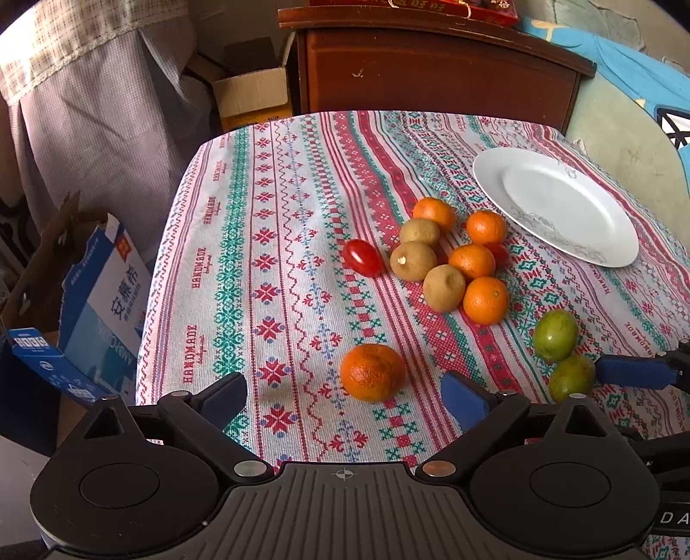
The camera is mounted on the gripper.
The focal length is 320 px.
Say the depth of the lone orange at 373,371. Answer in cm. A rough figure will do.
14
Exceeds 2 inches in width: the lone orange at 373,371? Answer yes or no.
no
